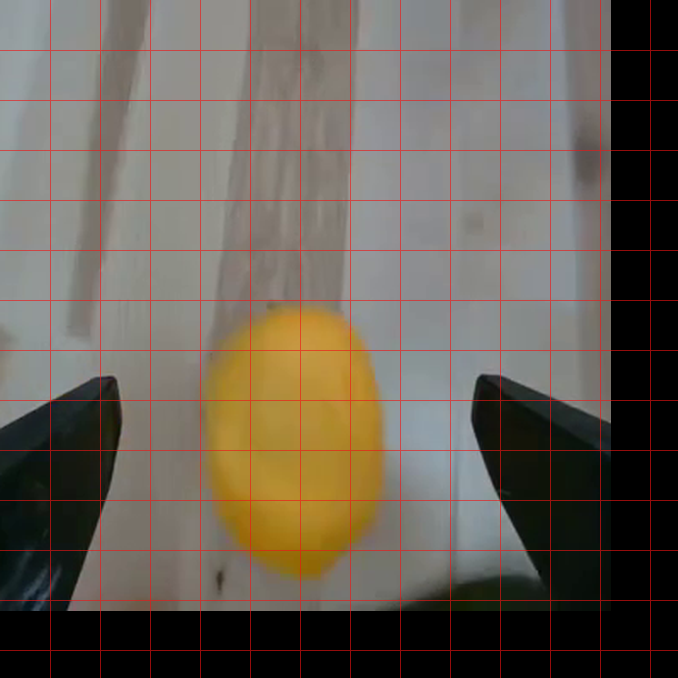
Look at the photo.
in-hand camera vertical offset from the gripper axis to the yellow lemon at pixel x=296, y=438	2.5 cm down
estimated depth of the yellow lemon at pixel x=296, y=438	14.1 cm
